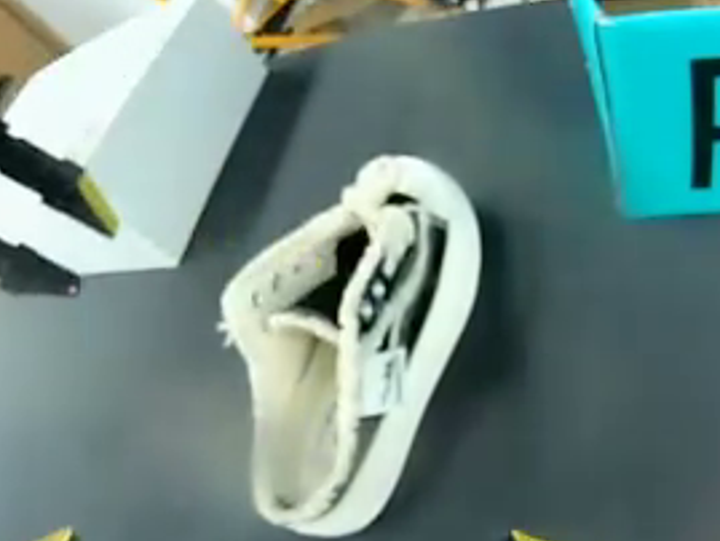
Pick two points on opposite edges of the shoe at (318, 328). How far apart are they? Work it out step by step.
Real size ~ 13.6 cm
Edges: (225, 288), (436, 380)
Size in the image = sqrt((436 - 225)**2 + (380 - 288)**2) = 230 px
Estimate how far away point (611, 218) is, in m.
0.331
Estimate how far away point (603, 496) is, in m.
0.265
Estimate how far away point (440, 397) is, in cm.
34.3
